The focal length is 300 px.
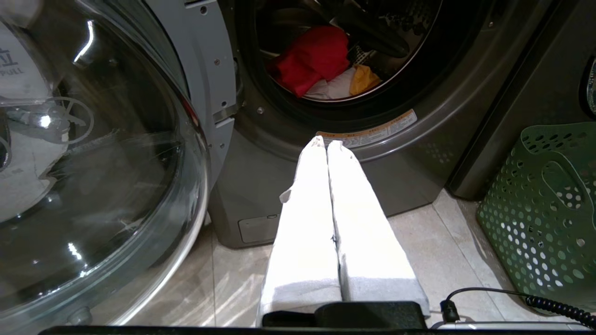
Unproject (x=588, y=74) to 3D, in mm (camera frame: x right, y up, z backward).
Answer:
(598, 197, -615)

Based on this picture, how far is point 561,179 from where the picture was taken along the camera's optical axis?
58.1 centimetres

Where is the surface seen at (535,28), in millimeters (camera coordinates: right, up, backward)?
(449, 268, -564)

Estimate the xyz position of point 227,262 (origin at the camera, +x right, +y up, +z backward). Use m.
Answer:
(-0.180, -0.241, -0.804)

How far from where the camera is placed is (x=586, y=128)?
735 mm

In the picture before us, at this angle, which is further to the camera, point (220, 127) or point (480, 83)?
point (480, 83)

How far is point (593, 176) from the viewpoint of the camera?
2.535ft

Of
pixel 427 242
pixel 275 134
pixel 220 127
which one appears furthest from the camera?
pixel 427 242

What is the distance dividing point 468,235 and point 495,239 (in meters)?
0.071

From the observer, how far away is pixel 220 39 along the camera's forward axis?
1.177 feet

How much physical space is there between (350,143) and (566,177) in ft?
1.348

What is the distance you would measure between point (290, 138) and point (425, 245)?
516 millimetres

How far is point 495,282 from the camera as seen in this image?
768 millimetres

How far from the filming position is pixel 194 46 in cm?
33.8

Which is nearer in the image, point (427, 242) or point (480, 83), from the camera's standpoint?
point (480, 83)

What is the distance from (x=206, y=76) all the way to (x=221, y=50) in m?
0.036

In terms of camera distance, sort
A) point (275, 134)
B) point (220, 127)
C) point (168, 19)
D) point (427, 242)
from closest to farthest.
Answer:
point (168, 19) → point (220, 127) → point (275, 134) → point (427, 242)

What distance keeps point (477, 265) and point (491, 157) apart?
289mm

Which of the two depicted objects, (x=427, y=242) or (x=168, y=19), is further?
(x=427, y=242)

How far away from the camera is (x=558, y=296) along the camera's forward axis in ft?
2.047

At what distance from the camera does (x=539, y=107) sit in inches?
26.77

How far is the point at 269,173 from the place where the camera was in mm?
624

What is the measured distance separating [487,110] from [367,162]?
32.4 cm
